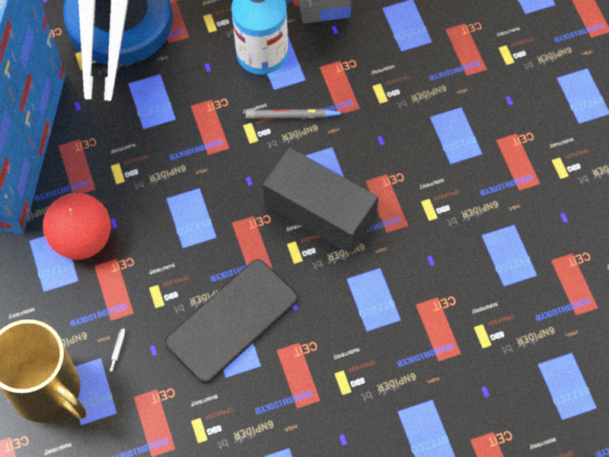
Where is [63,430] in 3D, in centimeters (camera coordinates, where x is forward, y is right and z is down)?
(151.2, -27.3, 22.9)

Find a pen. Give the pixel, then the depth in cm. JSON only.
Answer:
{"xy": [291, 113], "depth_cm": 166.8}

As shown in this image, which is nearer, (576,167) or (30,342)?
(30,342)

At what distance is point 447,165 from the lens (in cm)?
164.6

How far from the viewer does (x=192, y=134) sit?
166.9 cm

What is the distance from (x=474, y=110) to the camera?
167.8cm

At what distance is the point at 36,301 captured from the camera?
1578 mm

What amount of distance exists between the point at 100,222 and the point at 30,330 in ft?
0.526

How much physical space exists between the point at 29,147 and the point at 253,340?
1.160 ft

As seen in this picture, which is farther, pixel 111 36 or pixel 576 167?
pixel 576 167

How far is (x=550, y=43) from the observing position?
1718 millimetres

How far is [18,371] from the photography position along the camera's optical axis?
153.8 centimetres

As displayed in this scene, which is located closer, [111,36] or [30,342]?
[111,36]

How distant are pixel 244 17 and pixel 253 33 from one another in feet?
0.073

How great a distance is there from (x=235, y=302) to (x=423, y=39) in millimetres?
434

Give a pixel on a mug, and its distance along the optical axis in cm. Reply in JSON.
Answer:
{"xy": [33, 367], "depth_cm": 153.9}

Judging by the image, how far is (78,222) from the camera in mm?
1542

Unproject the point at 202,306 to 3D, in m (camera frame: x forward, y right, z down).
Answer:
(1.564, -0.119, 0.092)

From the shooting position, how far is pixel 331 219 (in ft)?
5.096
